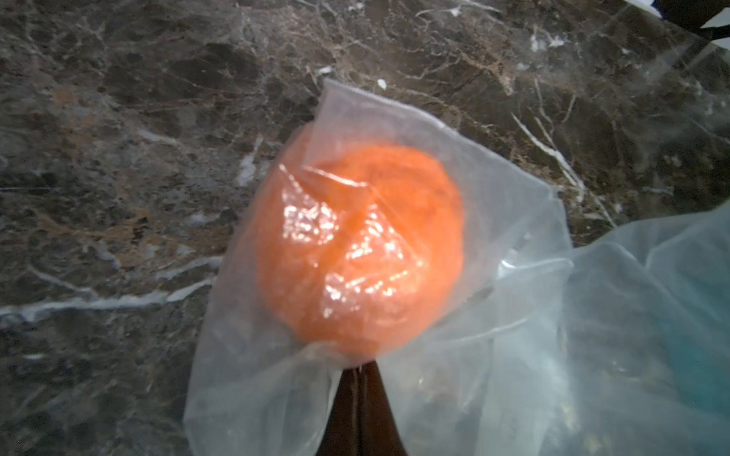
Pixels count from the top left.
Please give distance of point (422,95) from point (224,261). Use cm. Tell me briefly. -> Measured in 3D, the distance from point (422,95) to point (224,261) is 15 cm.
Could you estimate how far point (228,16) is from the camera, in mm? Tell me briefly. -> The camera is separated from point (228,16) by 142 mm.
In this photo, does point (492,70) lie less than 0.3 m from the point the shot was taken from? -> yes
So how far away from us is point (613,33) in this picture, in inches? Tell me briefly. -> From the viewpoint of this photo, point (613,33) is 10 in away.
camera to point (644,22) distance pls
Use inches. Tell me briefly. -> The camera sees point (644,22) at a depth of 11 in.
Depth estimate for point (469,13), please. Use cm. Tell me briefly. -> Looking through the camera, point (469,13) is about 20 cm away.
